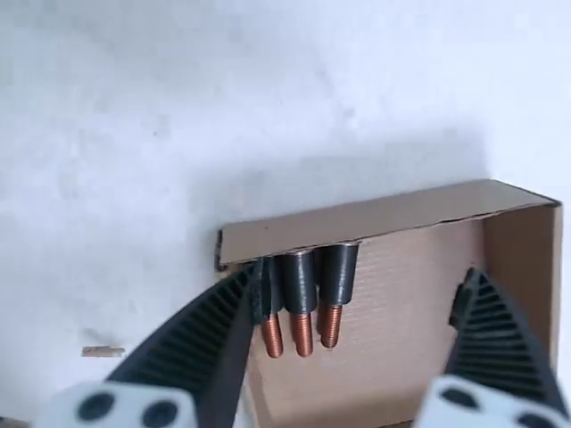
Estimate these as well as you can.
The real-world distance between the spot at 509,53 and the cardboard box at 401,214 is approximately 9.5 cm.
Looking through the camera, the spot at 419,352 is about 24.2 cm away.
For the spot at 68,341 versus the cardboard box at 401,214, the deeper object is the spot at 68,341.
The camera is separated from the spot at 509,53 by 19.6 cm.
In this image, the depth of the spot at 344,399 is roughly 24.7 cm.
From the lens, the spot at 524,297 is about 20.7 cm away.
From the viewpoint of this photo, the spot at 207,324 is 10.1 cm away.
